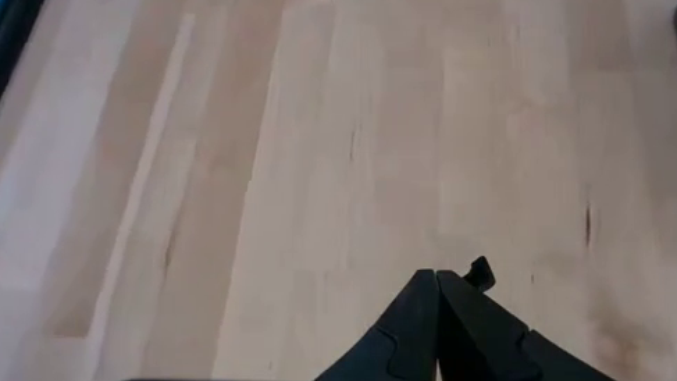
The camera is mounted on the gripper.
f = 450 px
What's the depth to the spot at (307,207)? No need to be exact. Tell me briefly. The distance from the camera to the spot at (307,207) is 0.33 m.
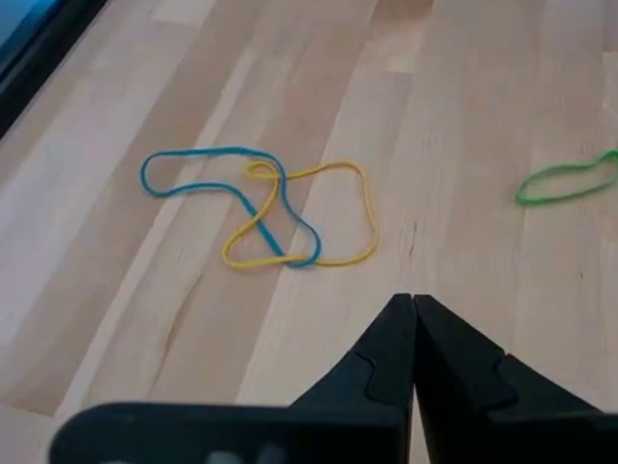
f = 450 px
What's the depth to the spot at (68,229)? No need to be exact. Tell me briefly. The distance from the camera to the spot at (68,229) is 0.31 m.
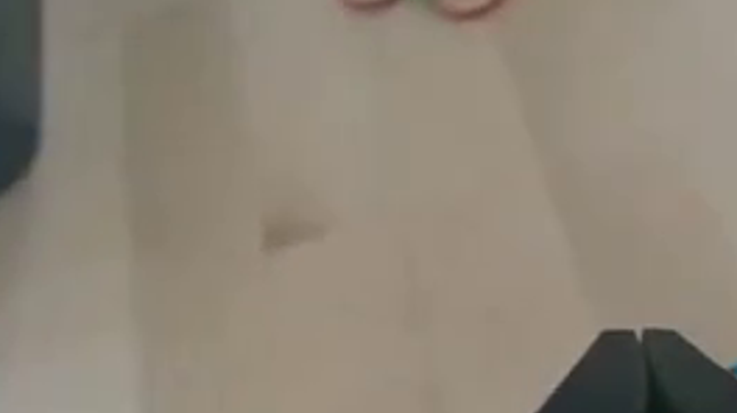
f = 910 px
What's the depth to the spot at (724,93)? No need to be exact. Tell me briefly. The distance from the camera to the spot at (724,93) is 0.28 m.
